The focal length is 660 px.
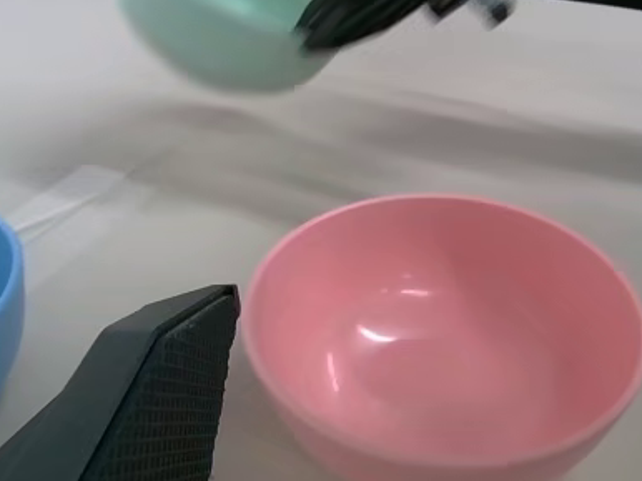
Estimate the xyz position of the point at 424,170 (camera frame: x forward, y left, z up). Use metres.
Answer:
(0.399, -0.064, 0.043)

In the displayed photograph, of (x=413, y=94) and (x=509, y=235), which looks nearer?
(x=509, y=235)

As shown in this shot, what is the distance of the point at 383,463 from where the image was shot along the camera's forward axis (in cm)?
16.8

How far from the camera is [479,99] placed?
48.6 centimetres

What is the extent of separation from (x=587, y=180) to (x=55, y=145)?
0.34 meters

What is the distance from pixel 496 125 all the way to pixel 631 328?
10.59 inches

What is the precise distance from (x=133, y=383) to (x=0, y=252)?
225mm

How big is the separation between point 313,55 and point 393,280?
0.12 meters

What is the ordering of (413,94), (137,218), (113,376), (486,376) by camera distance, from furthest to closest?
(413,94) → (137,218) → (486,376) → (113,376)

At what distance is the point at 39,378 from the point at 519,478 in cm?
19.4

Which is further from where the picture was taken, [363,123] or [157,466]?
[363,123]

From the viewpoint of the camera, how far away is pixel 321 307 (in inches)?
10.66

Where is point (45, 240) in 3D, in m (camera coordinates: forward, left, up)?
(0.359, 0.142, 0.000)

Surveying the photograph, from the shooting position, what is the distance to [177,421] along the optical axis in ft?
0.26

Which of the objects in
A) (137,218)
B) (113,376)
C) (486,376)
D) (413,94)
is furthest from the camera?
(413,94)

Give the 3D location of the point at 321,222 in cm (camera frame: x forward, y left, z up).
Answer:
(26.1, -0.1, 0.7)

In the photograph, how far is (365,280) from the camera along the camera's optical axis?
0.28 metres

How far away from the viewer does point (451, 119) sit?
0.46 m

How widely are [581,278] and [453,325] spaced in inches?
2.52

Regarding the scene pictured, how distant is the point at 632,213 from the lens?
0.35 m

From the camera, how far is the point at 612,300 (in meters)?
0.22

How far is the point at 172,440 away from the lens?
0.08 m

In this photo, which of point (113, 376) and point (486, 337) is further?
point (486, 337)
